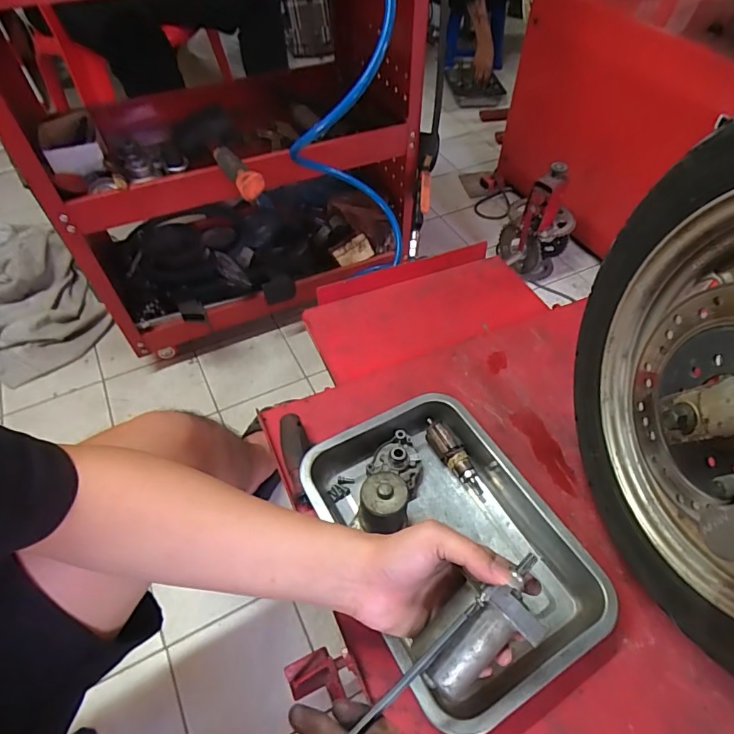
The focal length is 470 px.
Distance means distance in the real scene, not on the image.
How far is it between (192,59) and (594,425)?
2334 millimetres

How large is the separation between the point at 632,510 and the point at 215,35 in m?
2.022

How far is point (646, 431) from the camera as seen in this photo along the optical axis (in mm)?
409

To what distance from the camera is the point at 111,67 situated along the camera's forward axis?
126.4cm

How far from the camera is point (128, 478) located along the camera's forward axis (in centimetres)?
35.0

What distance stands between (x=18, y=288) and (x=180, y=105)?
0.597 m

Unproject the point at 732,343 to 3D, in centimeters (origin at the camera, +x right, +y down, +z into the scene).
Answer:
(26.2, -1.7, 32.0)

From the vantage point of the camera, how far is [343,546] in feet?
1.143

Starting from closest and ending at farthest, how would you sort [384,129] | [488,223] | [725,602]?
1. [725,602]
2. [384,129]
3. [488,223]

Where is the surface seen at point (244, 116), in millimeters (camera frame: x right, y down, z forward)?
(-261, -538, 1072)

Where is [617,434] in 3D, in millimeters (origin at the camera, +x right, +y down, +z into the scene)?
(266, 73, 478)

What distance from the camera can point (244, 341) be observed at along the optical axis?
3.858ft

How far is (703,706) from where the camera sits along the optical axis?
0.398m

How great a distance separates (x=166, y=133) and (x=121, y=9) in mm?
264

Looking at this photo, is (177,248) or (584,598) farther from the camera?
(177,248)

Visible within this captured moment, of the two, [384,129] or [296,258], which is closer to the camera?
[384,129]

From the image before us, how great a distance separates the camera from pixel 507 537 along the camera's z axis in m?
0.509

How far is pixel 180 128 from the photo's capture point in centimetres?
115.7

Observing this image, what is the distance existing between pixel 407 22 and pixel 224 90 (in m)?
0.414

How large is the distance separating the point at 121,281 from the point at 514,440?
3.222 ft

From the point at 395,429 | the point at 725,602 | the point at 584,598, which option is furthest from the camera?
the point at 395,429

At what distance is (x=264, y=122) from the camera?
1.088m
